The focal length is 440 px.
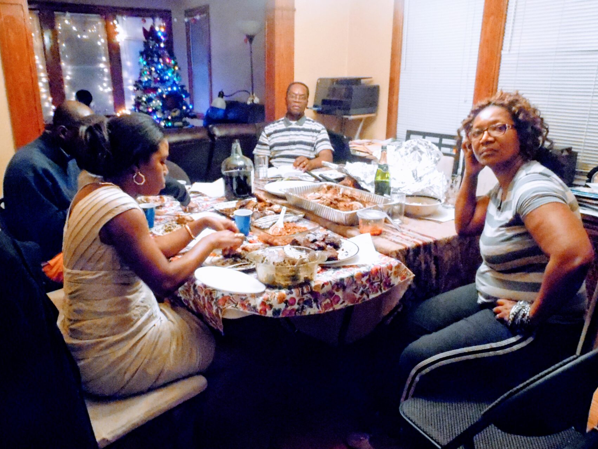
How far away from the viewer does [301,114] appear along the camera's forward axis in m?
3.82

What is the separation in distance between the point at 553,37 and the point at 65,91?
6.82 metres

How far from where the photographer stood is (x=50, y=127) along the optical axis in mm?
2134

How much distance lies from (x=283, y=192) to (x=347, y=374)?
2.97ft

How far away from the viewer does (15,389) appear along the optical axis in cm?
87

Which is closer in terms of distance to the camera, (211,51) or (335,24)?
(335,24)

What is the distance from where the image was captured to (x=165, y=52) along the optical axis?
23.6 feet

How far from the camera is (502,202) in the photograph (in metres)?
1.51

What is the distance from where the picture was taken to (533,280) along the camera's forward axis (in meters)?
1.38

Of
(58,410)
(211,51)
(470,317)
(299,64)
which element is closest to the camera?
(58,410)

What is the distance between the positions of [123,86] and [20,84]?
4.76 meters

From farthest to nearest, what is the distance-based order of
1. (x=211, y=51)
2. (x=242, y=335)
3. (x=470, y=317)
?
(x=211, y=51)
(x=242, y=335)
(x=470, y=317)

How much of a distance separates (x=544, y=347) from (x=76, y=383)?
4.22ft

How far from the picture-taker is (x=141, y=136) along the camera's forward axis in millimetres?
1300

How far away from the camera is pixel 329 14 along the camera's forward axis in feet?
14.7

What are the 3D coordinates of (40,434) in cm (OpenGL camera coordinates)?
(-54, -44, -91)

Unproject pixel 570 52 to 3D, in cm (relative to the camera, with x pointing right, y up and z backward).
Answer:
(180, 114, -298)

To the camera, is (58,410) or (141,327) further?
(141,327)

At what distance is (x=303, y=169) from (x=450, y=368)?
6.04ft

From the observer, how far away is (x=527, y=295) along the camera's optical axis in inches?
54.8

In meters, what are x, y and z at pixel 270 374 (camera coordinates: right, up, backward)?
(-0.14, -0.72, -2.13)

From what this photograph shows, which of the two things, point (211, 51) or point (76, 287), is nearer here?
point (76, 287)

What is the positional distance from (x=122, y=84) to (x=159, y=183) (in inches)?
276
